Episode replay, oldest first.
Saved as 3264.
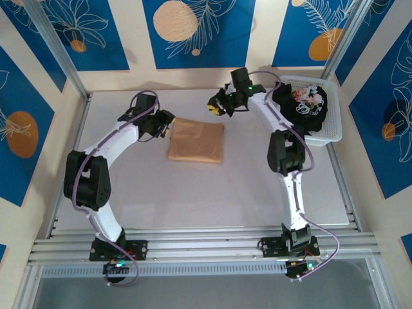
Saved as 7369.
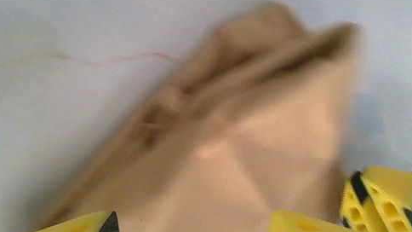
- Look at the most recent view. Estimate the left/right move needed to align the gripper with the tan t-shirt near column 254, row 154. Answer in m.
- Right by 0.034 meters
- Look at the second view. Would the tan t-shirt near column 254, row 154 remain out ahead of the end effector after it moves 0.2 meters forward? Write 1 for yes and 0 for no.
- 0
